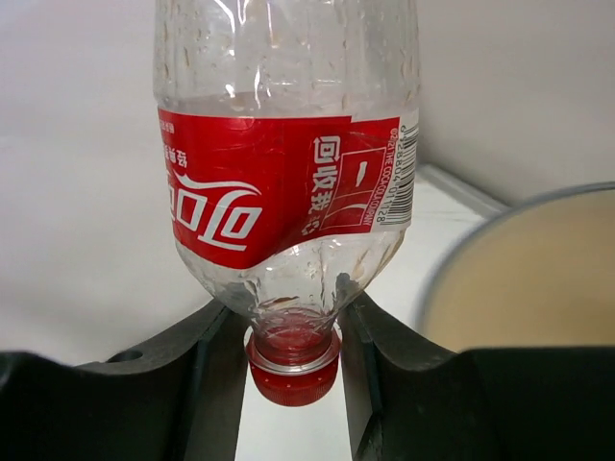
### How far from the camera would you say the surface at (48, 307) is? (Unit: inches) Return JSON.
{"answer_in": 27.3}

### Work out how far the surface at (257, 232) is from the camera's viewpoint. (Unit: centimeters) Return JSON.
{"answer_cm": 8.3}

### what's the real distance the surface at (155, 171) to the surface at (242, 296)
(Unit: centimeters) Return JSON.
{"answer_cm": 61.7}

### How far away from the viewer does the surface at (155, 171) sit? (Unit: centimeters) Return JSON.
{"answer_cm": 64.6}

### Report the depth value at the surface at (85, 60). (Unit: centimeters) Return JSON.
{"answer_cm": 53.9}

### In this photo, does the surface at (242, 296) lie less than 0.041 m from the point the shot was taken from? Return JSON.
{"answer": false}

